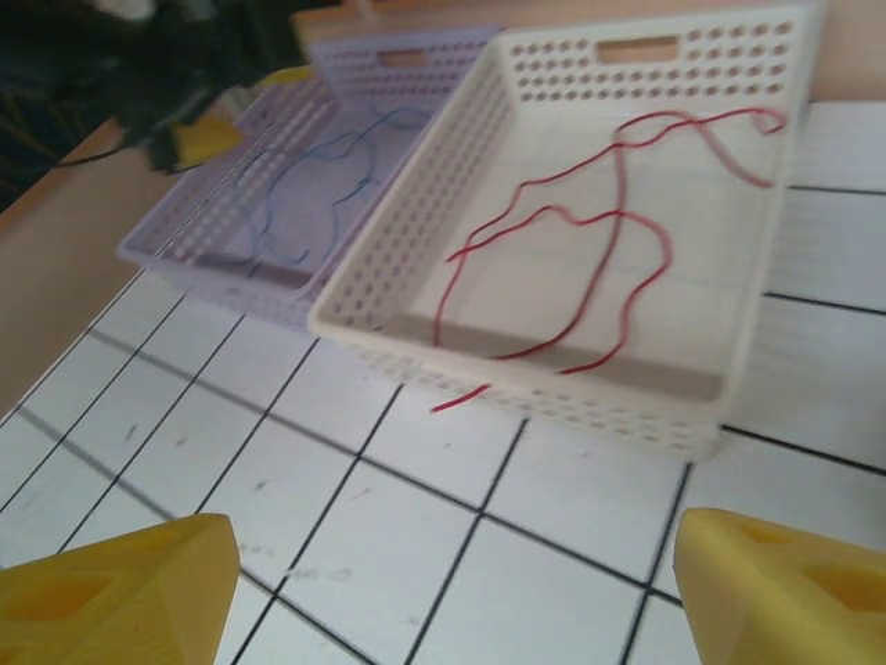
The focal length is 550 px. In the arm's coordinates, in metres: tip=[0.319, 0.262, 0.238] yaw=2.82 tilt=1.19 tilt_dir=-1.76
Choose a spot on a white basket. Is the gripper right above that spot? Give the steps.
White basket: pixel (554, 391)
Going straight down, the gripper lands: below the image
Offset right in the image ≈ 0.006 m
Offset up in the image ≈ 0.124 m
Image right, in the arm's axes = (cos(yaw), sin(yaw)) = (cos(2.82), sin(2.82)) = (-0.949, 0.316)
Image up, in the arm's axes = (-sin(yaw), cos(yaw)) = (-0.316, -0.949)
Move = offset right × image right + offset up × image up = 0.006 × (-0.949, 0.316) + 0.124 × (-0.316, -0.949) = (-0.045, -0.116) m
Goal = tip + move = (0.319, 0.262) + (-0.045, -0.116) = (0.274, 0.146) m
Distance to move = √((-0.045)² + (-0.116)²) = 0.124 m
Lined up (within 0.02 m)? 0.124 ≥ 0.02, so no
